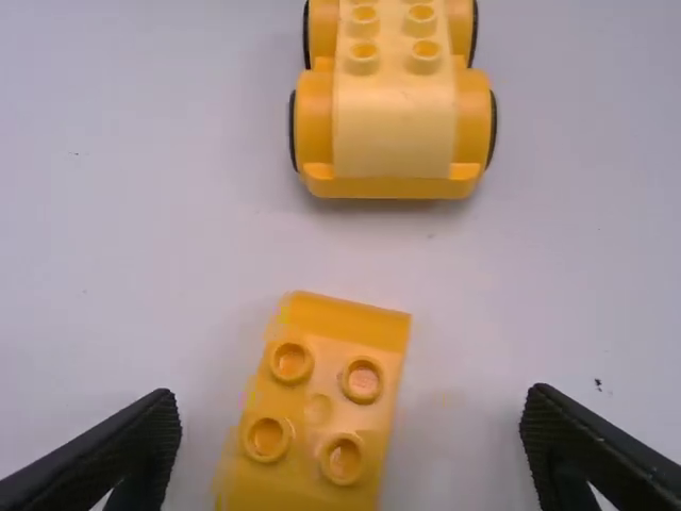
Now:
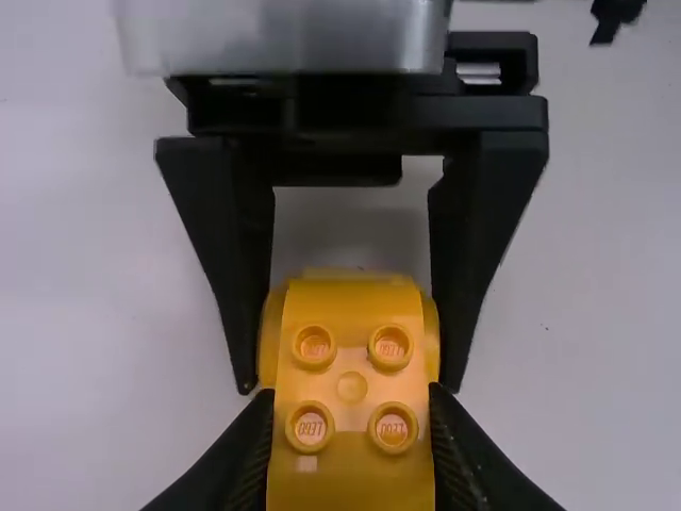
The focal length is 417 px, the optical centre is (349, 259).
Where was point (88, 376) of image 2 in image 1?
[173, 89]
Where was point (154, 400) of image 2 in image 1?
[231, 104]
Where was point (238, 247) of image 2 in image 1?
out of view
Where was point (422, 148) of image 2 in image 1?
moved
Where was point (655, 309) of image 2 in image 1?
out of view
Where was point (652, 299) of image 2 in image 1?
out of view
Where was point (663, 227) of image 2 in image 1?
out of view
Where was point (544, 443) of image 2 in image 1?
[595, 131]
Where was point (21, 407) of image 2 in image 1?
[119, 108]
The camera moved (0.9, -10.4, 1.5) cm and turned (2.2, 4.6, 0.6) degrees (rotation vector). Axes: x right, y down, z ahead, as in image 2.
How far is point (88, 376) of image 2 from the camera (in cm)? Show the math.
Match in image 1: (173, 89)
Lens distortion: small
With the camera's turn undone = (173, 89) rotated by (-2.2, -4.6, -0.6) degrees = (133, 103)
Shift in y = 103 - 376 = -273 px
Pixels from centre = 103 - 259 = -156 px
Depth = (focal length · move down - pixels from centre · move ahead) / shift = (417 · (-10.4) - (-156) · 1.5) / (-273) = (-4336.8 - (-234)) / (-273) = -4102.8 / (-273) = 15.0 cm
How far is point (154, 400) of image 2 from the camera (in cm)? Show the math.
Match in image 1: (231, 104)
Lens distortion: small
With the camera's turn undone = (231, 104) rotated by (-2.2, -4.6, -0.6) degrees = (194, 120)
Shift in y = 120 - 400 = -280 px
Pixels from centre = 120 - 259 = -139 px
Depth = (focal length · move down - pixels from centre · move ahead) / shift = (417 · (-10.4) - (-139) · 1.5) / (-280) = (-4336.8 - (-208.5)) / (-280) = -4128.3 / (-280) = 14.7 cm
